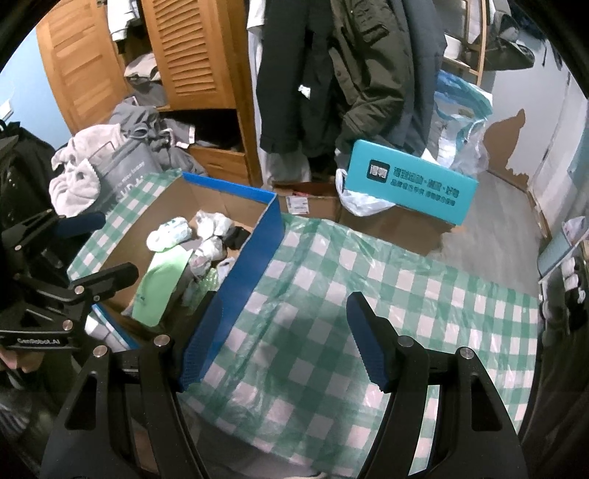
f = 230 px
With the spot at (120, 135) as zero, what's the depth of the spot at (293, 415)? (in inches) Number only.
-14.5
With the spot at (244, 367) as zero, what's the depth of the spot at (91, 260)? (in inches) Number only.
6.1
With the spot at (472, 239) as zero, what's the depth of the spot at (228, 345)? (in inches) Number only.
-18.9
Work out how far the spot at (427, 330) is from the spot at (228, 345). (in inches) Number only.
12.9
